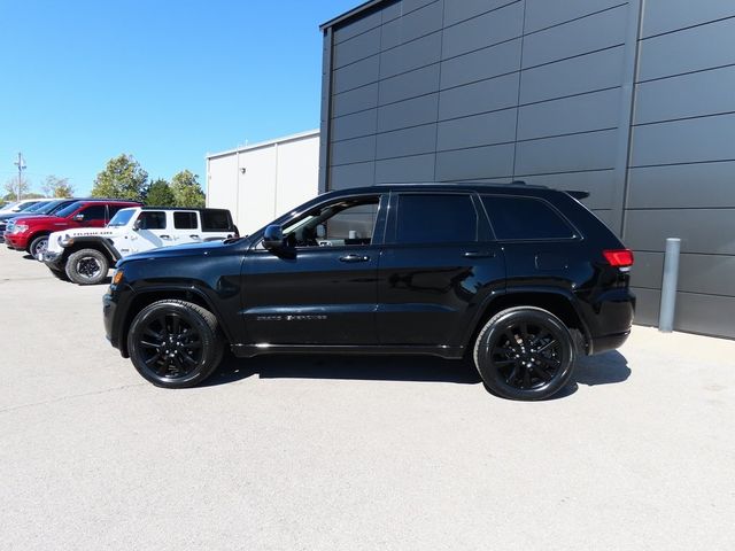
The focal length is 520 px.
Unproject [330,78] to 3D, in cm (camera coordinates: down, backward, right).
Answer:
(-558, -1462, -106)

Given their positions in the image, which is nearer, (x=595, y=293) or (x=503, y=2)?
(x=595, y=293)

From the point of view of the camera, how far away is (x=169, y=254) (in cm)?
465

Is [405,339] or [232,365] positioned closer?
[405,339]

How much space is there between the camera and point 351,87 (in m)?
13.9

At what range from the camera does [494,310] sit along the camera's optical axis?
4512mm

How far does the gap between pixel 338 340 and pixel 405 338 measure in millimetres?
589

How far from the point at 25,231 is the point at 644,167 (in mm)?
15183

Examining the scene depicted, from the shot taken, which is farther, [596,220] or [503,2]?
[503,2]

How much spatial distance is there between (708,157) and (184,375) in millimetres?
7242

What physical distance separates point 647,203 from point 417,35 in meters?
6.72

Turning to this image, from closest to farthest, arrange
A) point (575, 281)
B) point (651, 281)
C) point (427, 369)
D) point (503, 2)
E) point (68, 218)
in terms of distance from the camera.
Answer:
point (575, 281) → point (427, 369) → point (651, 281) → point (503, 2) → point (68, 218)

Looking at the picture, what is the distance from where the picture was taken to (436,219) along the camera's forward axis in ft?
14.9

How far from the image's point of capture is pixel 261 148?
2248 centimetres

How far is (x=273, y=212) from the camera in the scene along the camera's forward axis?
2136cm

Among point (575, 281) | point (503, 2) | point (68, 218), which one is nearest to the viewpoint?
point (575, 281)

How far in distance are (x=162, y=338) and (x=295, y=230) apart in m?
1.52

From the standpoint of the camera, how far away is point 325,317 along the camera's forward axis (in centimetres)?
443

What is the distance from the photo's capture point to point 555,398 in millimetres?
4488

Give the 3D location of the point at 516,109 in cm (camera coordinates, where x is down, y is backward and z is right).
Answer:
(-309, -962, 277)

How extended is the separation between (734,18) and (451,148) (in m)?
5.24

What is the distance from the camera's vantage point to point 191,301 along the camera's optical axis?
15.1ft

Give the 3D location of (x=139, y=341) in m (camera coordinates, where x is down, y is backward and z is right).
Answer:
(0.59, -4.59, -2.03)
